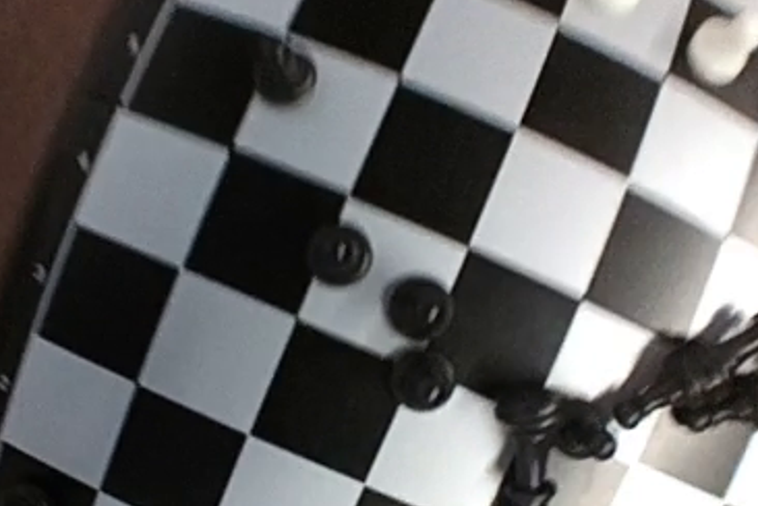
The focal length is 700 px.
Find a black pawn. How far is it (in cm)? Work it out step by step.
Location: (419, 299)
Edge pixels: (388, 308), (452, 308)
Apparent span = 452 − 388 = 64 px
Real span ≈ 1.5 cm
Depth = focal length × real span / apparent span = 700 × 1.5 / 64 = 16.4 cm
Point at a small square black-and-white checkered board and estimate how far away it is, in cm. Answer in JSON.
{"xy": [525, 144], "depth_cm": 16.4}
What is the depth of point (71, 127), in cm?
17.0
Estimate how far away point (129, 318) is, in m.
0.173
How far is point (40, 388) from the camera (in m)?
0.176
